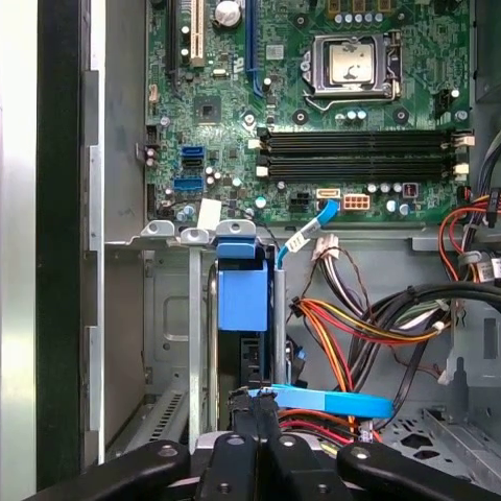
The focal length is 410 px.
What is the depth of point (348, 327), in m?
0.26
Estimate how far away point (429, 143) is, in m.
0.30
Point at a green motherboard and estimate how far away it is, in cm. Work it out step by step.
Position in the image: (272, 120)
Edges: (146, 112), (468, 112)
Span in pixels = 468 - 146 = 322 px
Physical span ~ 24.7 cm
Depth = focal length * physical span / span in pixels = 410 * 24.7 / 322 = 31.5 cm
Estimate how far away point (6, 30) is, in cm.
35.6
